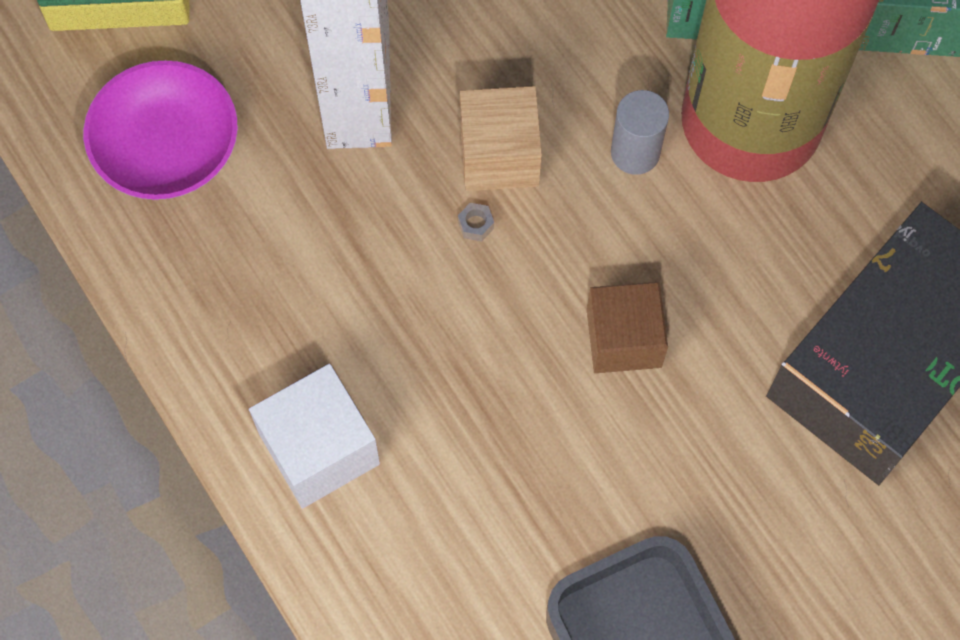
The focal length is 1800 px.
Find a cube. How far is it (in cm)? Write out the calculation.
Location: (315, 436)
Edge pixels: (274, 459), (357, 411)
Apparent size = √((357 − 274)² + (459 − 411)²) = 96 px
Actual size ≈ 5.2 cm
Distance = focal length × actual size / apparent size = 1800 × 5.2 / 96 = 97.5 cm
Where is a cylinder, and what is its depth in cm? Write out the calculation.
Location: (639, 132)
Edge pixels: (614, 126), (663, 137)
Apparent size = √((663 − 614)² + (137 − 126)²) = 50 px
Actual size ≈ 2.9 cm
Distance = focal length × actual size / apparent size = 1800 × 2.9 / 50 = 104.4 cm
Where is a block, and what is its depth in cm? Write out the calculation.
Location: (500, 138)
Edge pixels: (497, 89), (503, 188)
Apparent size = √((503 − 497)² + (188 − 89)²) = 99 px
Actual size ≈ 6.0 cm
Distance = focal length × actual size / apparent size = 1800 × 6.0 / 99 = 109.1 cm
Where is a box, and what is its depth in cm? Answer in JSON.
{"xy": [882, 350], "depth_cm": 99.0}
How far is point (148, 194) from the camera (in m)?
1.063
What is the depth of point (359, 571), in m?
1.008
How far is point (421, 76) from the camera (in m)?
1.115
